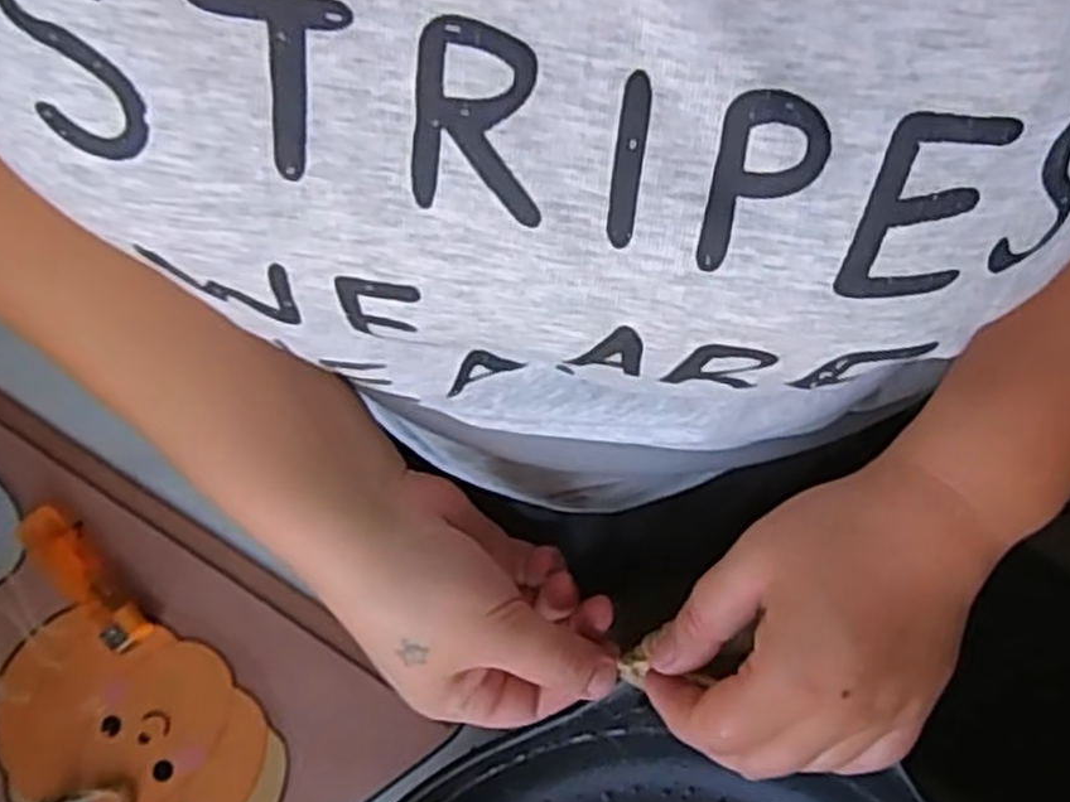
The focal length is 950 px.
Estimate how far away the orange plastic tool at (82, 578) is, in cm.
46.4
